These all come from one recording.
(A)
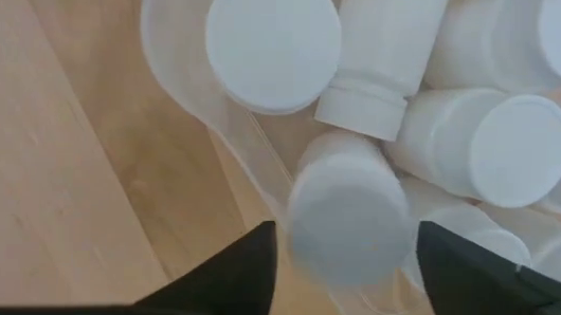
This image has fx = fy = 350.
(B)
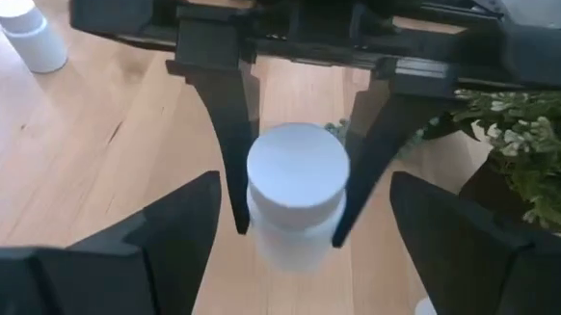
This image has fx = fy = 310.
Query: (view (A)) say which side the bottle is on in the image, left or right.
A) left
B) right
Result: B) right
